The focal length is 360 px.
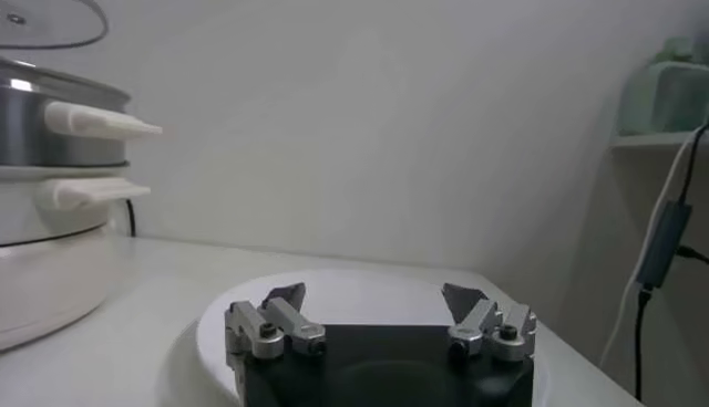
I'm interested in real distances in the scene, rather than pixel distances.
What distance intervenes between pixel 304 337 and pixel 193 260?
51.1 cm

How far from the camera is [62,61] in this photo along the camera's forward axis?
0.602 m

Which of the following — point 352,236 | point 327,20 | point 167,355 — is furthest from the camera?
point 352,236

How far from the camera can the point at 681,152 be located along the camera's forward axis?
567 mm

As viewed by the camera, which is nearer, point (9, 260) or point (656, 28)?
point (9, 260)

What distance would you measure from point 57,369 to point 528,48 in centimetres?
80.0

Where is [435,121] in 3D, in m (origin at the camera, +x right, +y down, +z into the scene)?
(0.146, -0.158, 0.683)

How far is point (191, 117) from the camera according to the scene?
63.4cm

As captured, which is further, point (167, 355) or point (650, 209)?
point (650, 209)

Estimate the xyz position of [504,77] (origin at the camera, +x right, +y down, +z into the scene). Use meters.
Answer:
(0.275, -0.240, 0.680)

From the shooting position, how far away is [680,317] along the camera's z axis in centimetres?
79.5

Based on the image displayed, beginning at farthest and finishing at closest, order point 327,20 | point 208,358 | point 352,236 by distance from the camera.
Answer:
1. point 352,236
2. point 327,20
3. point 208,358

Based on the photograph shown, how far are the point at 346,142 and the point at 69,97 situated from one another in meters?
0.433

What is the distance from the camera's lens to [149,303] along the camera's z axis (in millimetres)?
411

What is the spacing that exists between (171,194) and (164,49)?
251mm

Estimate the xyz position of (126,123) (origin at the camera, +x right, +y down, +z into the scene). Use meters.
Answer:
(-0.213, -0.075, 0.331)

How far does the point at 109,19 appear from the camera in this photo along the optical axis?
1.961 feet

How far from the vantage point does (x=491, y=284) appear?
67.9 cm

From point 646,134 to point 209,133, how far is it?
32.22 inches

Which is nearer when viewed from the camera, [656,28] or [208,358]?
[208,358]

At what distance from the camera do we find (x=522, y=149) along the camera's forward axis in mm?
711

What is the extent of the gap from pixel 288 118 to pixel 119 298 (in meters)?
0.385

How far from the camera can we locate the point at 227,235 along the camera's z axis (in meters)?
0.690
